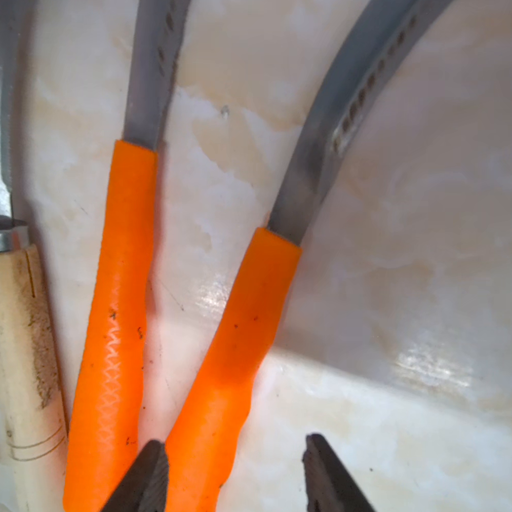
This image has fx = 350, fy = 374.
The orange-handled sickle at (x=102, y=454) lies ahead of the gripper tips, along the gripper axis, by 0.028 m.
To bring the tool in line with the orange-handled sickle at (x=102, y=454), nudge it left.
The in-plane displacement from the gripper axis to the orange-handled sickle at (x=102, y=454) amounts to 0.054 m left and 0.036 m down.
